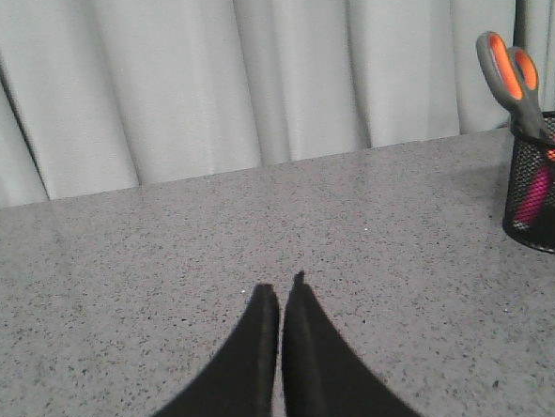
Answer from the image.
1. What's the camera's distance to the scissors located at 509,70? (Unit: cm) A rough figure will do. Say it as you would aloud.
thirty-eight centimetres
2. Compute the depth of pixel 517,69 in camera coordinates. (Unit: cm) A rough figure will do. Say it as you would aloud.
thirty-nine centimetres
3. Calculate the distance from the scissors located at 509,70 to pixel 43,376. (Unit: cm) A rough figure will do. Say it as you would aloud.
forty-two centimetres
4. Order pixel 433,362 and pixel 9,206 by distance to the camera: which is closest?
pixel 433,362
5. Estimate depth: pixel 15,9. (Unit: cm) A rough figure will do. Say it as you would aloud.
forty-six centimetres
